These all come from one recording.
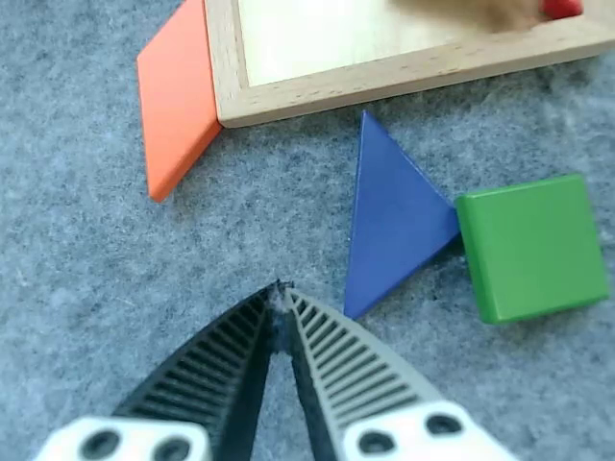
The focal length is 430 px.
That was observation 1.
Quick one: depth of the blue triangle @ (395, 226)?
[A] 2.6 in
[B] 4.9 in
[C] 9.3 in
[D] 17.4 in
B
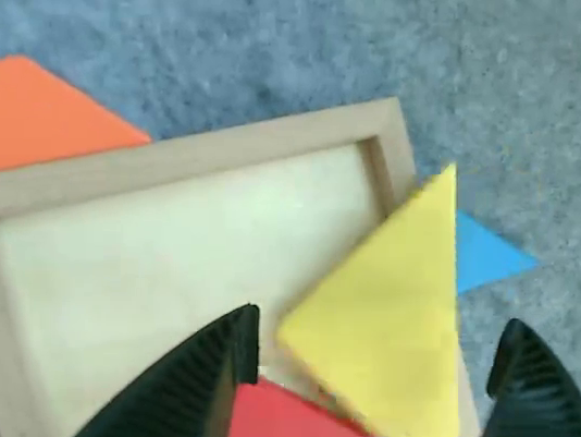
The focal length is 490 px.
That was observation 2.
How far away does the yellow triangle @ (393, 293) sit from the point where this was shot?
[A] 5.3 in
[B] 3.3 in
A
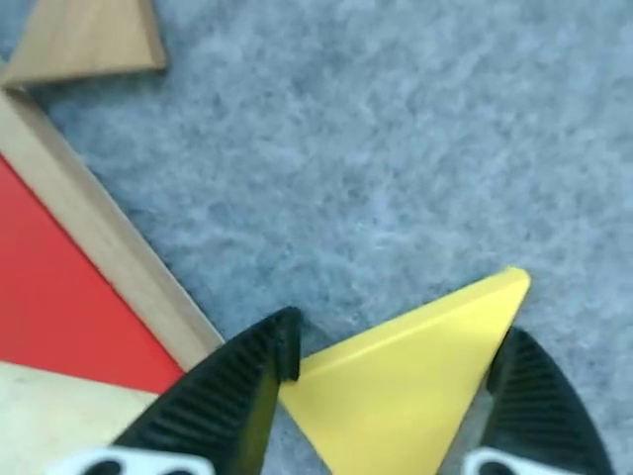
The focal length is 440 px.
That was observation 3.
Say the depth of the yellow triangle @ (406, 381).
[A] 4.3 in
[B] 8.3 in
A
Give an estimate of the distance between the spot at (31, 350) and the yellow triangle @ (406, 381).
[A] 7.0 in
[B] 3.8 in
B
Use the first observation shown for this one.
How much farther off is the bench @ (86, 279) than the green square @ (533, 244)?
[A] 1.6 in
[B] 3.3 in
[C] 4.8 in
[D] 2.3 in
A
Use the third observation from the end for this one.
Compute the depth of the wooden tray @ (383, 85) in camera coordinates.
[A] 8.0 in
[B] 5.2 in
B
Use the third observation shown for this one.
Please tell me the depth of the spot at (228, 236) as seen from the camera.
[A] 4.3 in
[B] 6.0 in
A
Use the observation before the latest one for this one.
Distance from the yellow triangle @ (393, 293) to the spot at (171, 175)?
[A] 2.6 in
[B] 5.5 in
A
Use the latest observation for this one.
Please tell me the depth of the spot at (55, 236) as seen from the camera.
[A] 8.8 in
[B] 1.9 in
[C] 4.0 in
C
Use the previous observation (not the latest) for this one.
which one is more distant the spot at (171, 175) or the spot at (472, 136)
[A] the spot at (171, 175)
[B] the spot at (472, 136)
B
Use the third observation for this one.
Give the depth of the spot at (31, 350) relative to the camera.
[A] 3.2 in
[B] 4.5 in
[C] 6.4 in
B
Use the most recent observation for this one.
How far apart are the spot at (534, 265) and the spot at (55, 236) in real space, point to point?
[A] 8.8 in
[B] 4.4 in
B
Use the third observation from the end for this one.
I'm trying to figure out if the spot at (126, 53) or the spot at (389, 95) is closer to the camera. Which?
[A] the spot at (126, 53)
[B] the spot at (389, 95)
B
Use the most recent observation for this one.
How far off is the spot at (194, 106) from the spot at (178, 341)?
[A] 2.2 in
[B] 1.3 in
A
